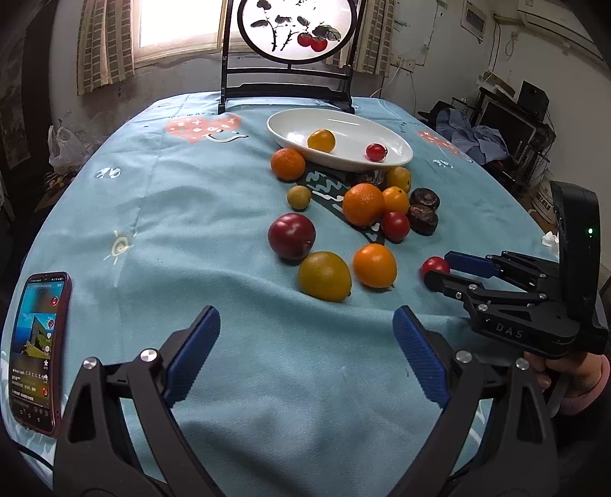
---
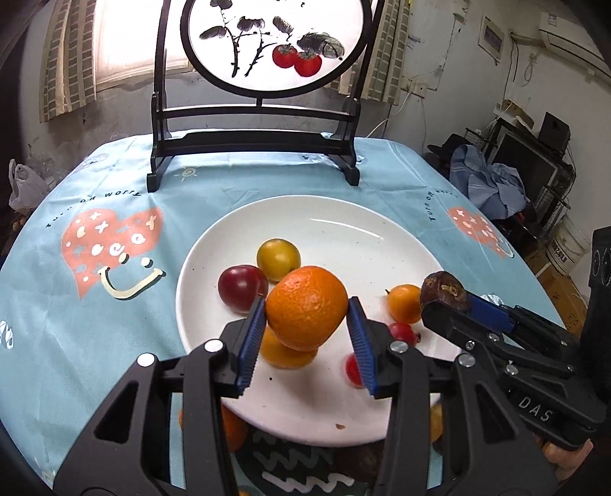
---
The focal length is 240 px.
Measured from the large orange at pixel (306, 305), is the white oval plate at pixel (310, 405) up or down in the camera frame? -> down
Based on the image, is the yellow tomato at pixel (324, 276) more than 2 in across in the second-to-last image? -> No.
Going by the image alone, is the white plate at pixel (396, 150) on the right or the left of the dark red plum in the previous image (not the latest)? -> right
